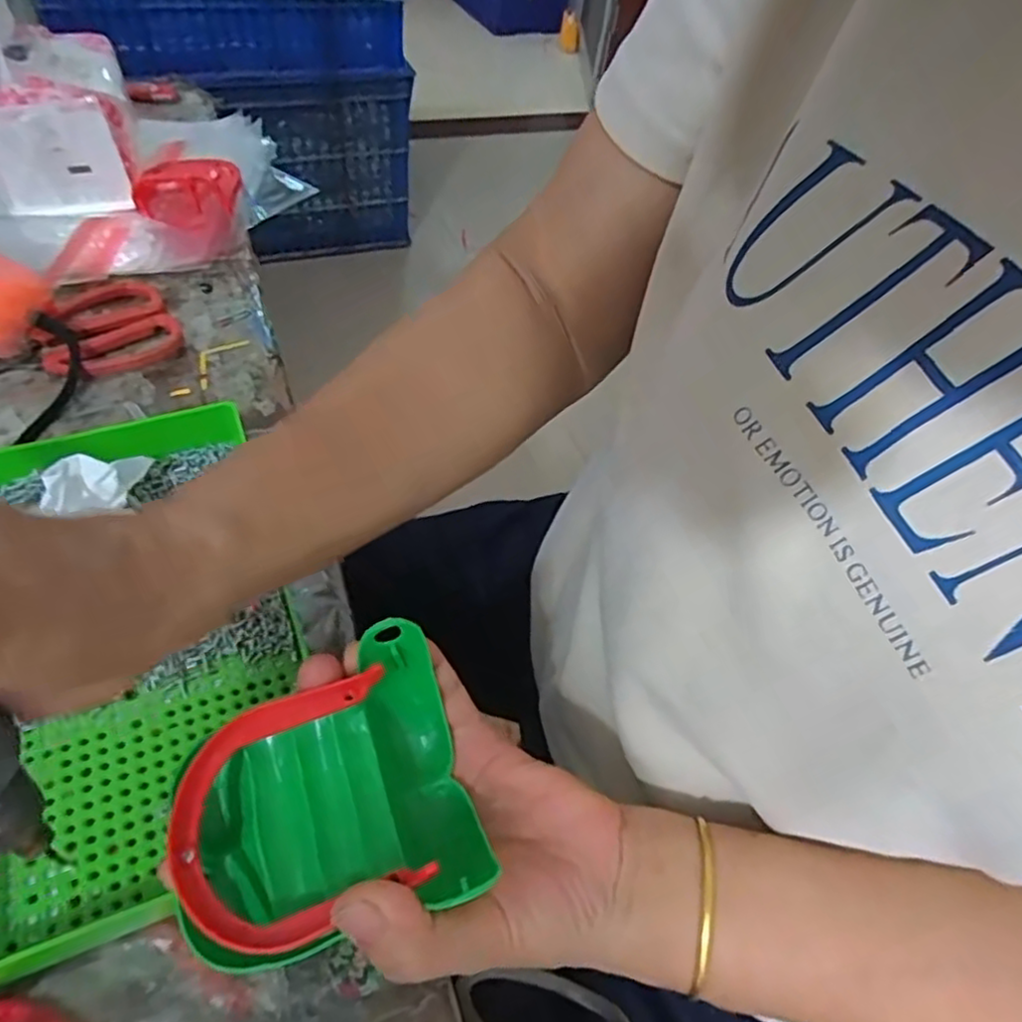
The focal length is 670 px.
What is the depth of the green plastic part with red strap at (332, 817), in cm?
23.2
